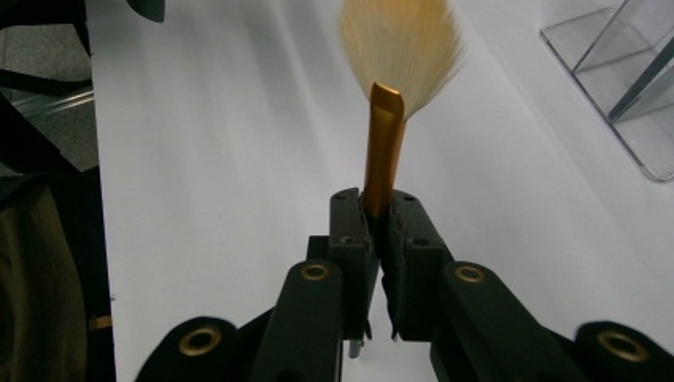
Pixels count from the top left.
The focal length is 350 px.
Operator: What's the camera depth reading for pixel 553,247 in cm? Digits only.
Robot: 18
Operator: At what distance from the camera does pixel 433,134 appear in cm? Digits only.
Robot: 22
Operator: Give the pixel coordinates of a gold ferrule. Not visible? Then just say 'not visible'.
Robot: 383,144
